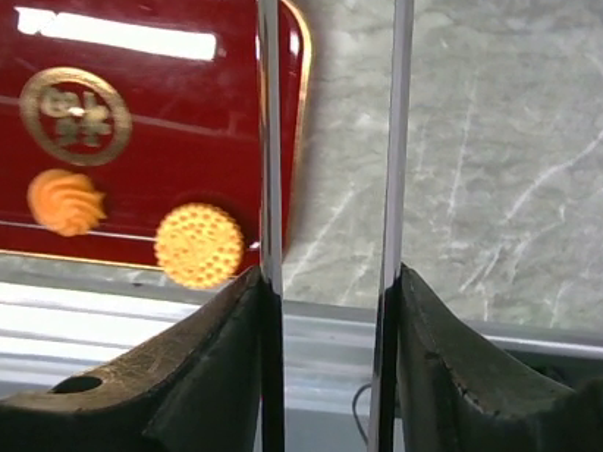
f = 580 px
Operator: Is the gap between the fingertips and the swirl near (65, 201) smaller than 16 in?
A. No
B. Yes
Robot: B
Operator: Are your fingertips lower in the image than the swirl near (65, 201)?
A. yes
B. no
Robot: A
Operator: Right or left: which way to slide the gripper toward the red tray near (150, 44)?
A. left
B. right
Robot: A
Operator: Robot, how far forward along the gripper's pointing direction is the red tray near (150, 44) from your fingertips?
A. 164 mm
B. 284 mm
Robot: A
